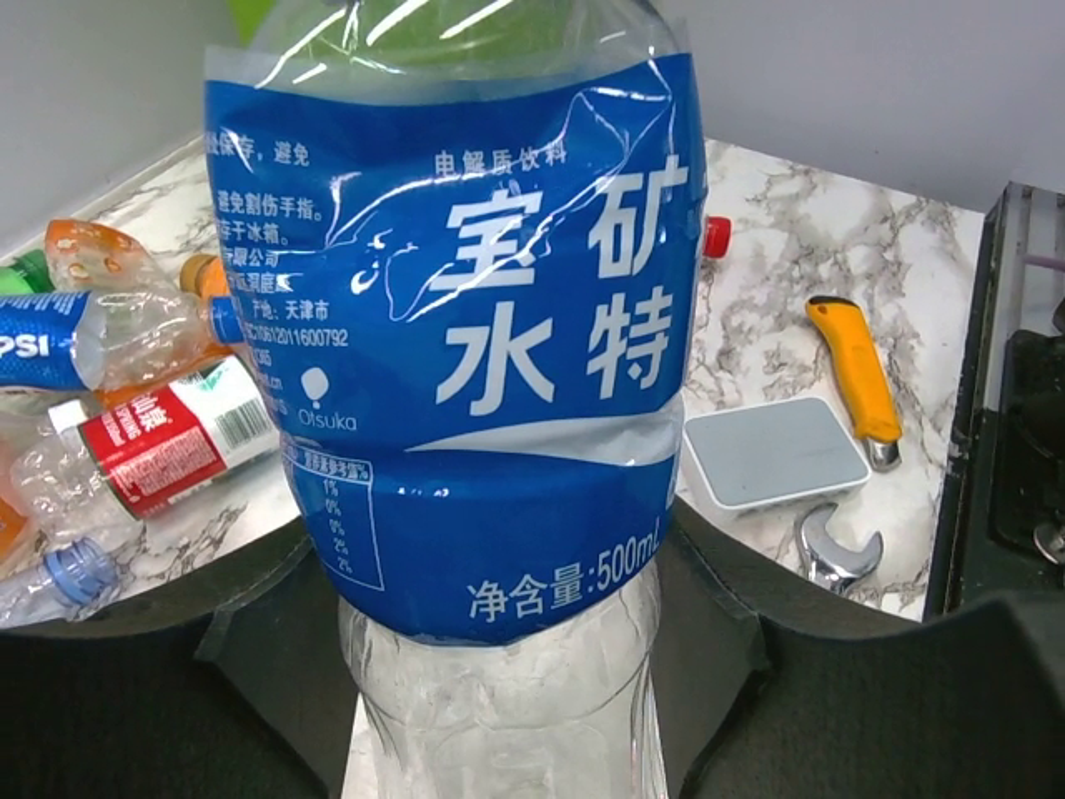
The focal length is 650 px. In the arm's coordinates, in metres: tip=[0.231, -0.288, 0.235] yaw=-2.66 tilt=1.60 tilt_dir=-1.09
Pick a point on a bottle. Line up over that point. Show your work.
Bottle: at (485, 332)
Where the gripper would land: (522, 745)
Error right in the image: about 0.000 m
Error up in the image: about -0.033 m (measured parallel to the ground, though from here the point appears above the landing spot)
Image right, in the arm's axes = (cos(yaw), sin(yaw)) = (cos(-2.66), sin(-2.66)) = (-0.886, -0.463)
Image up, in the arm's axes = (-sin(yaw), cos(yaw)) = (0.463, -0.886)
Move = error right * image right + error up * image up = 0.000 * (-0.886, -0.463) + (-0.033) * (0.463, -0.886) = (-0.015, 0.029) m
Goal = tip + move = (0.231, -0.288) + (-0.015, 0.029) = (0.216, -0.259) m
Length of the move = sqrt((-0.015)^2 + 0.029^2) = 0.033 m
Lined up before moving (within 0.02 m)? 0.033 >= 0.02, so no
